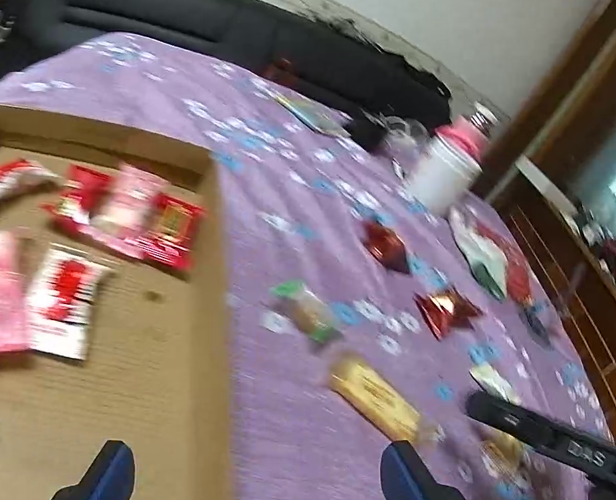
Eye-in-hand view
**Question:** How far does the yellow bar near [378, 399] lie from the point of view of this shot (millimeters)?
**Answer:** 256

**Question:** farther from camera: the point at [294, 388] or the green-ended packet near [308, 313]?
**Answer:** green-ended packet near [308, 313]

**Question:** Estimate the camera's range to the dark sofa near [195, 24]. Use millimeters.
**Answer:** 1316

